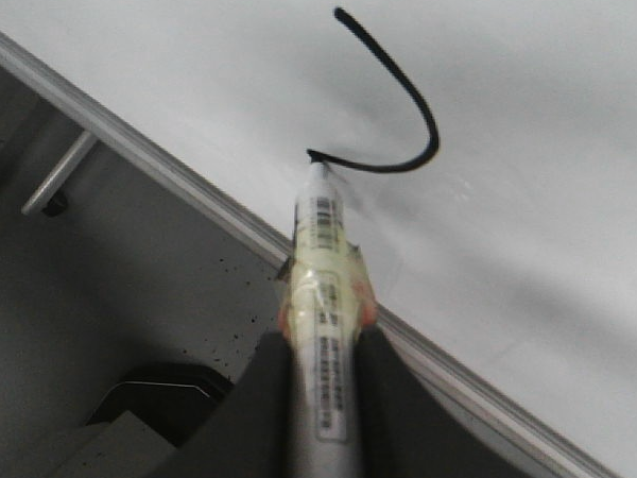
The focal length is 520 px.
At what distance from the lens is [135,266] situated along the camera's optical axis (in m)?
1.14

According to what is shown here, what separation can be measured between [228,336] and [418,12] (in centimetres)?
102.5

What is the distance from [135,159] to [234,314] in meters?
0.89

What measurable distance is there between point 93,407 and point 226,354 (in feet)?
0.89

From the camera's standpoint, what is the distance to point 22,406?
1128mm

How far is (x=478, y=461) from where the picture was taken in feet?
0.22

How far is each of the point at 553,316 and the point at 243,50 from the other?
125 mm

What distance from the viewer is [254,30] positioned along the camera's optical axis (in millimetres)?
154

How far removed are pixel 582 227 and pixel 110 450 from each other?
842mm

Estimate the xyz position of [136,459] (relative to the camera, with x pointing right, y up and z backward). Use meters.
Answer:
(-0.280, -0.339, -0.819)

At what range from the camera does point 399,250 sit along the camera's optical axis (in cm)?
17.9

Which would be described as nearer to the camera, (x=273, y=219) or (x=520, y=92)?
(x=520, y=92)

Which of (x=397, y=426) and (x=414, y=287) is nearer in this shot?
(x=397, y=426)

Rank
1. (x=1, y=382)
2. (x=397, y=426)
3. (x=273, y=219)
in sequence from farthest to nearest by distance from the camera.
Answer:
(x=1, y=382) → (x=273, y=219) → (x=397, y=426)

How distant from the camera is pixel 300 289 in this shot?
0.402 feet

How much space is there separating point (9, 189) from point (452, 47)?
1.31 metres

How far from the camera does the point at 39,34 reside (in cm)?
22.2

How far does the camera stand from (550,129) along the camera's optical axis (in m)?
0.12

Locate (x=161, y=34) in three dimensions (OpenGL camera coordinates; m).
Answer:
(-0.054, 0.070, -0.178)

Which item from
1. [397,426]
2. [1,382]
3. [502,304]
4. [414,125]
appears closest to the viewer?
[397,426]

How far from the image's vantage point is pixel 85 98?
0.24m

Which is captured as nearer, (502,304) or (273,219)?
(502,304)

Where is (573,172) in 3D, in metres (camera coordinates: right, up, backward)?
(0.061, 0.016, -0.125)
